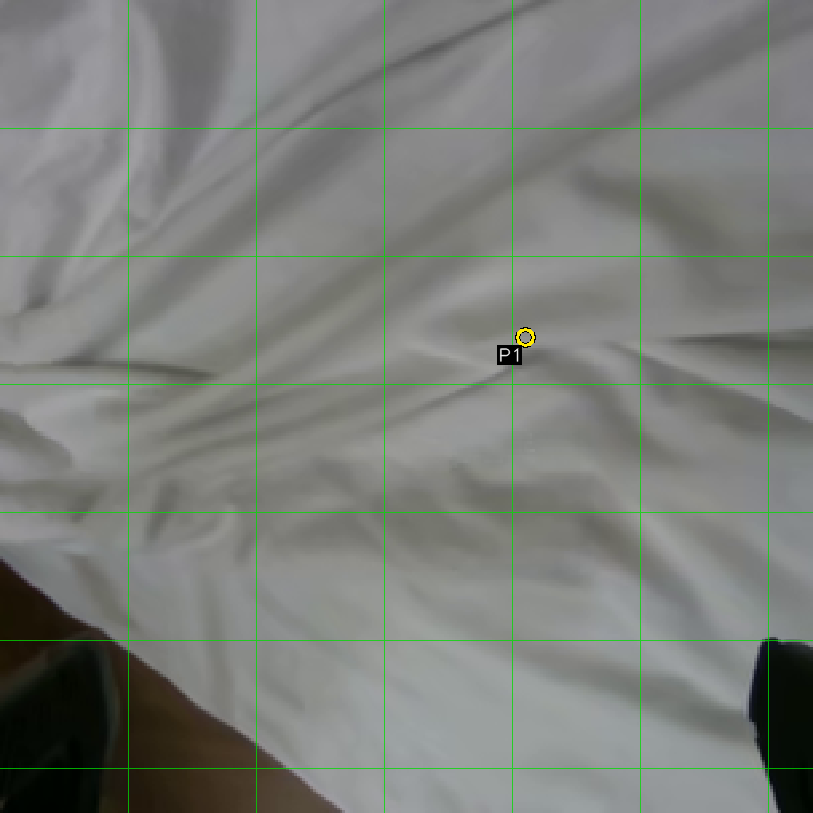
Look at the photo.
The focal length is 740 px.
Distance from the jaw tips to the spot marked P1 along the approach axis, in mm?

131 mm

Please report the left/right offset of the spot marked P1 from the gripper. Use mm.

Right 21 mm

